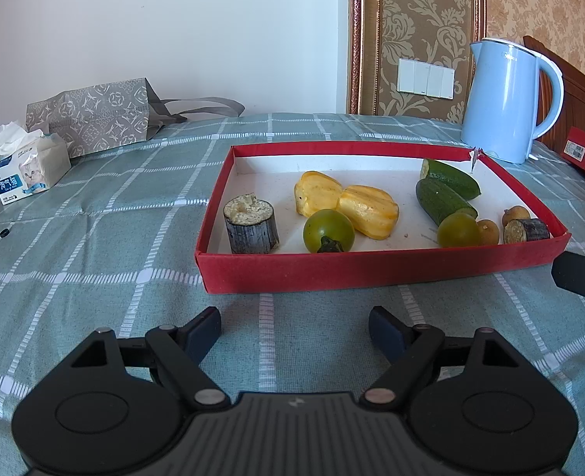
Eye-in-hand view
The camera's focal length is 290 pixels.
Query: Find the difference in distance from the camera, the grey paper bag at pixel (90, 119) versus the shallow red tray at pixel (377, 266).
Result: around 23.2 cm
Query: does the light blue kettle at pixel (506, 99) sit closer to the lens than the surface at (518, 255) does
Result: no
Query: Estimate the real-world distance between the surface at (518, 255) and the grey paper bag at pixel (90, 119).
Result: around 62.9 cm
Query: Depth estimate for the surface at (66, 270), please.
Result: around 19.2 cm
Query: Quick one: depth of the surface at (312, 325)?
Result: around 15.9 cm
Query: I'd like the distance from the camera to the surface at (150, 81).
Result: around 63.7 cm
